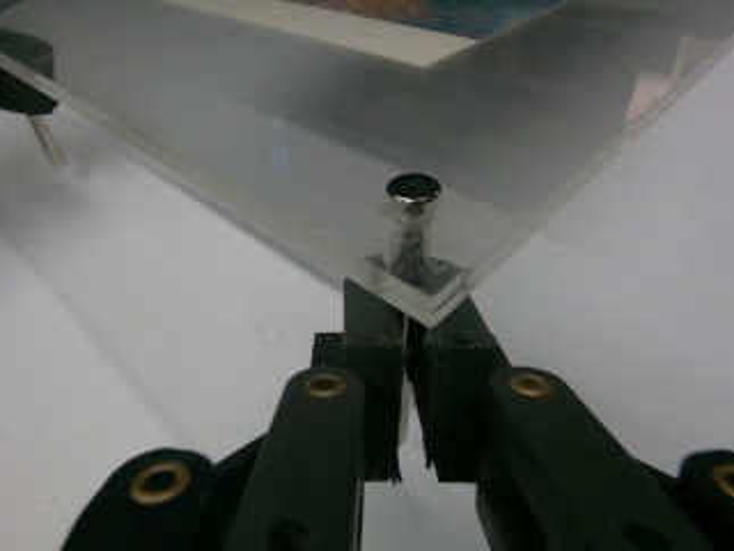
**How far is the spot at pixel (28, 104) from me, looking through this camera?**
about 20.3 cm

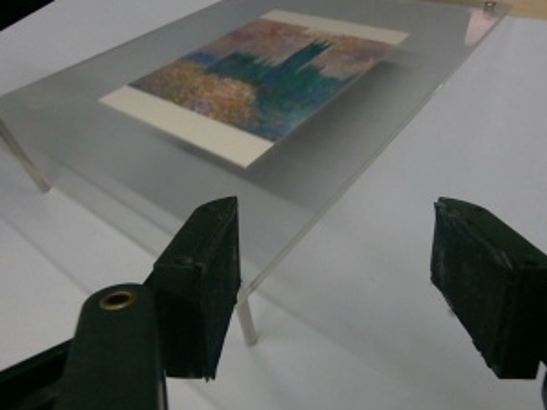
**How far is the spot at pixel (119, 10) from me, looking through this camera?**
about 49.0 cm

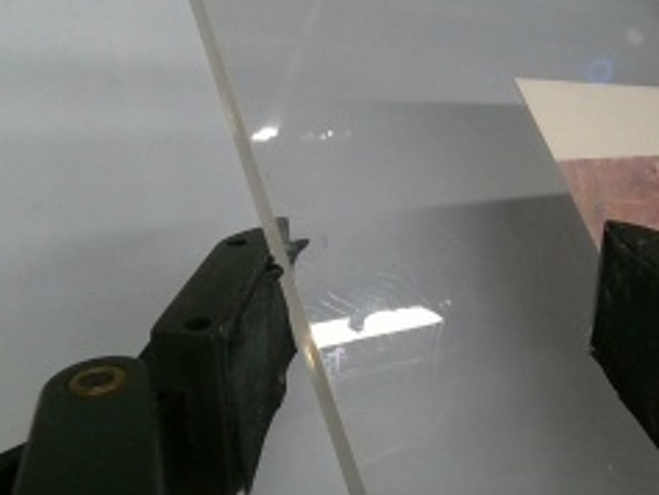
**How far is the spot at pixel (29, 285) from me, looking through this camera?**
about 11.7 cm

